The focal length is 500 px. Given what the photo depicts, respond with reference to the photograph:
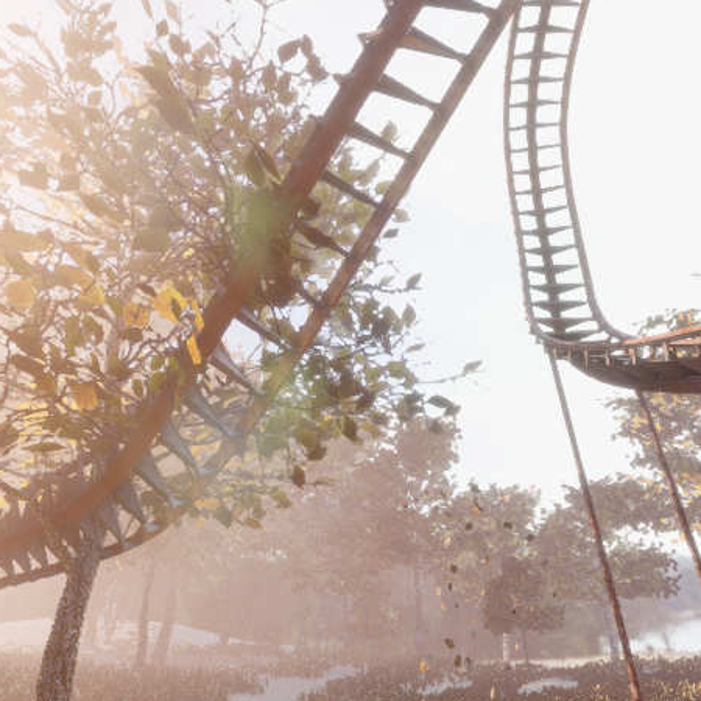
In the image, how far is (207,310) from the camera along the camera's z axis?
9607 millimetres

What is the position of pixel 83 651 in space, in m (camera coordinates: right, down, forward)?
(-34.81, 38.68, 71.24)

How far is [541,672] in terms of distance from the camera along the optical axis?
4912 centimetres

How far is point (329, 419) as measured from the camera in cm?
1527

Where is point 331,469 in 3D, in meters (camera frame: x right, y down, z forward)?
(-3.01, 18.26, 81.78)

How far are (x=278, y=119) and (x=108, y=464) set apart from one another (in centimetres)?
938

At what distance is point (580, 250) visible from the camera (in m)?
17.6

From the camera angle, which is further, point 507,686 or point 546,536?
point 546,536

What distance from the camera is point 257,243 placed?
787 centimetres

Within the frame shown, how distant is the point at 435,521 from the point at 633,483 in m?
23.0

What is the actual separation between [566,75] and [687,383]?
12400 millimetres

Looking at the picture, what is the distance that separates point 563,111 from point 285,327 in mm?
13803

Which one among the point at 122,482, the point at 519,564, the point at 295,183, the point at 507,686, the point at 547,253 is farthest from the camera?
the point at 519,564

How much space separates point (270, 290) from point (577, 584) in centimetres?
6539

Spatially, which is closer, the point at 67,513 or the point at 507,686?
the point at 67,513

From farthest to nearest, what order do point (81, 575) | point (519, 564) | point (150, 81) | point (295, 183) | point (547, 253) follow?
point (519, 564) → point (547, 253) → point (81, 575) → point (295, 183) → point (150, 81)

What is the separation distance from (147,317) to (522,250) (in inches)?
560

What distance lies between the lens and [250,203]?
7.31m

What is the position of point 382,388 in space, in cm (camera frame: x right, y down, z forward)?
(87, 94, 1369)

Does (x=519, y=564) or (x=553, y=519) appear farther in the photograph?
(x=553, y=519)

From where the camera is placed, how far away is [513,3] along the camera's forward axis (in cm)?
758

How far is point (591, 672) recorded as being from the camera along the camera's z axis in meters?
45.4

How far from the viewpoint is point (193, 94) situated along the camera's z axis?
16199 millimetres
